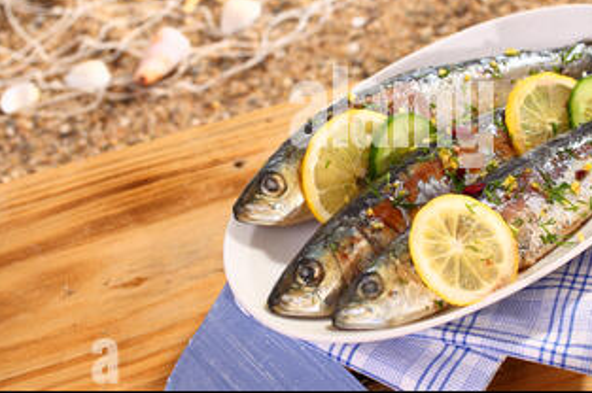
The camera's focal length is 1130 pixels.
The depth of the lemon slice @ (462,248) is 22.8 inches.
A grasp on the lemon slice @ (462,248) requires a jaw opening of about 2.2 inches.
